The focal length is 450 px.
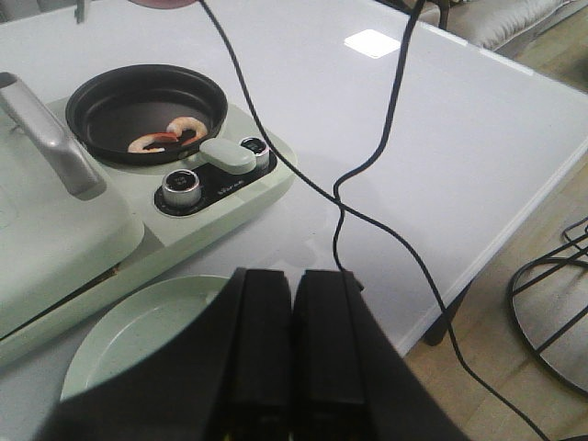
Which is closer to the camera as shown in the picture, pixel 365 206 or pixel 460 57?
pixel 365 206

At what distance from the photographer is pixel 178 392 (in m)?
0.066

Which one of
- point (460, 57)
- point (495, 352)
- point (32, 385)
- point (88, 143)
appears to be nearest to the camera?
point (32, 385)

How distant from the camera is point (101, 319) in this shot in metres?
0.383

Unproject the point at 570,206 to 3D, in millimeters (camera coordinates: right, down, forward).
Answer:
(1067, 24, 1762)

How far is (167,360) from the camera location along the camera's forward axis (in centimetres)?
7.3

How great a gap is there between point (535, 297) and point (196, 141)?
136.1 cm

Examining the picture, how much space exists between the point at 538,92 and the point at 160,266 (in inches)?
25.83

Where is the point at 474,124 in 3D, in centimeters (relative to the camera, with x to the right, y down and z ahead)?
(26.0, -10.9, 65.5)

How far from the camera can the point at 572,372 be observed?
127.4 cm

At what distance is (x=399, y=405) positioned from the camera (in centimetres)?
6.9

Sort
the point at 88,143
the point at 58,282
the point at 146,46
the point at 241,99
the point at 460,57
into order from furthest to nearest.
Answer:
the point at 460,57, the point at 146,46, the point at 241,99, the point at 88,143, the point at 58,282

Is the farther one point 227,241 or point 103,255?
point 227,241

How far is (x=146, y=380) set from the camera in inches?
2.67

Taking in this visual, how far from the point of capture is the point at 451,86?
724mm

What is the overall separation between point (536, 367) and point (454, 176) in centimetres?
98.2

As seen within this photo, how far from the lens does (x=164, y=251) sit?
1.256 feet

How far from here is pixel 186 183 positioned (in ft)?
1.338

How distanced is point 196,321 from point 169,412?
2.6 cm

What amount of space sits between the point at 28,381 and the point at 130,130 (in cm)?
25.9

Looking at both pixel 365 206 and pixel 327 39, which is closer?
pixel 365 206

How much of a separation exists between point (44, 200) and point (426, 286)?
348 millimetres

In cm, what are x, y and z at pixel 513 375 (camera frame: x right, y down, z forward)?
(60.0, 48.2, 124.9)
